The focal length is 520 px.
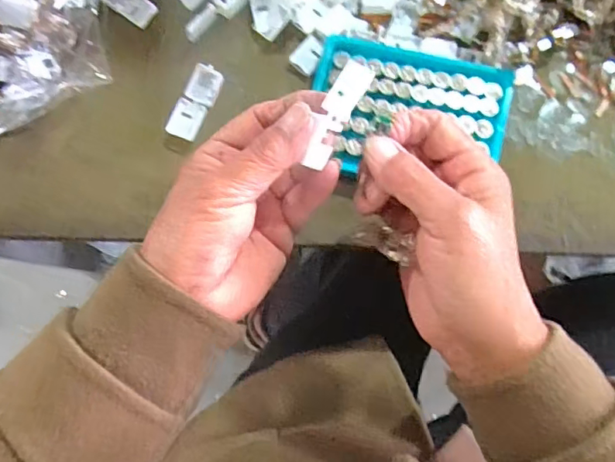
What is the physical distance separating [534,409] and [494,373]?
23mm

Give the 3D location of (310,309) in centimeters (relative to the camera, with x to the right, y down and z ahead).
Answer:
(0.3, 8.0, 52.7)

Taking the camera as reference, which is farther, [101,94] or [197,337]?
[101,94]

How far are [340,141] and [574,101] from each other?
189 millimetres

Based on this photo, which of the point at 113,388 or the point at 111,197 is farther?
the point at 111,197

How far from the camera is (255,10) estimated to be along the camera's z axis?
0.374 m

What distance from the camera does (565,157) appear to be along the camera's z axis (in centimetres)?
35.5

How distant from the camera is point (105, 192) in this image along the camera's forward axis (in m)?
0.360

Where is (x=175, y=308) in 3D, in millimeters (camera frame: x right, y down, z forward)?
(-60, 35, 235)

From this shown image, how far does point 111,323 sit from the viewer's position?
23.6 centimetres

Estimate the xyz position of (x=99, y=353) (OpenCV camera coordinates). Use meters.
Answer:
(-0.094, 0.056, 0.234)

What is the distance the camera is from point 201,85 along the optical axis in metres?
0.366

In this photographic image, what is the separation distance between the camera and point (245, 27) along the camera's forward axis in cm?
38.4

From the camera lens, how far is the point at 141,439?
0.800 feet

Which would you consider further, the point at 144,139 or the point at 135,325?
the point at 144,139

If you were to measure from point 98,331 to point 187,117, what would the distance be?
0.593 ft

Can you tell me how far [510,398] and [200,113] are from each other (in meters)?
0.267

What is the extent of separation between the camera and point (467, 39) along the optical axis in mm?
366

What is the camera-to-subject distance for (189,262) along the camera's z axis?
0.776 ft

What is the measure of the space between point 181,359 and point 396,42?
26.1 cm

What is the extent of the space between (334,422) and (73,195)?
262 millimetres
